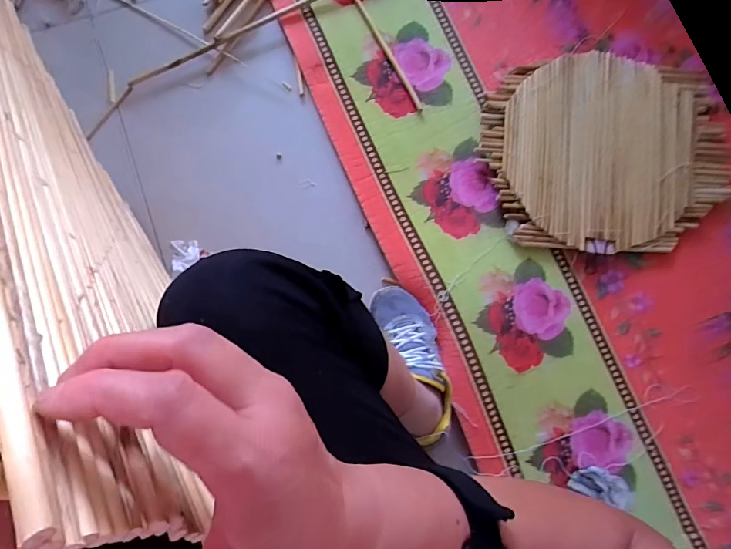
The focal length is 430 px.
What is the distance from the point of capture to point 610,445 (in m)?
0.655

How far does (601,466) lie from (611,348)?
0.177 meters

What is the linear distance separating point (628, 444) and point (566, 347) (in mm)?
164

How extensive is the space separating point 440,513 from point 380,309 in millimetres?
461

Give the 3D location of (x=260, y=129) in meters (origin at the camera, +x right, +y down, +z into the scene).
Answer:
(-0.179, -0.247, 0.731)

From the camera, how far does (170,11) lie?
734 millimetres

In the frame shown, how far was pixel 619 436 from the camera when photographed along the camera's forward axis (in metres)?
0.654

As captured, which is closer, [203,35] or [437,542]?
[437,542]

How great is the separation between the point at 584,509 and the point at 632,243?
1.816 feet

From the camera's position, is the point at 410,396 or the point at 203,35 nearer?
the point at 410,396

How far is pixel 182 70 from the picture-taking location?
72.1cm

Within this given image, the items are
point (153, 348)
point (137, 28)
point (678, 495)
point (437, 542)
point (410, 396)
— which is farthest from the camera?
point (137, 28)

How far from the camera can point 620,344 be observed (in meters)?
0.675

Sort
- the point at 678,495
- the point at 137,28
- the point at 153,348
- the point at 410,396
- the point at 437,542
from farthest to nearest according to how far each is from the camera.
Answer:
1. the point at 137,28
2. the point at 678,495
3. the point at 410,396
4. the point at 437,542
5. the point at 153,348

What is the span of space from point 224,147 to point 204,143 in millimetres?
33

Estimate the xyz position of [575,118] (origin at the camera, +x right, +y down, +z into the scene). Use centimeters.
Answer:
(34.4, -25.6, 72.5)

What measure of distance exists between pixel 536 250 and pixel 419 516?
57.7cm

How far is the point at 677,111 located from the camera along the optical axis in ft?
2.372

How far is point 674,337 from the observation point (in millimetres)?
734

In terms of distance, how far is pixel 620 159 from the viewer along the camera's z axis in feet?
2.342

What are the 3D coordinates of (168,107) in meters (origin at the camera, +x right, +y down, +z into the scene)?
(-0.332, -0.281, 0.720)

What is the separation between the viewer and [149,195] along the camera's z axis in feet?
2.292

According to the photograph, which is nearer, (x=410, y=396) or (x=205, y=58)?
(x=410, y=396)
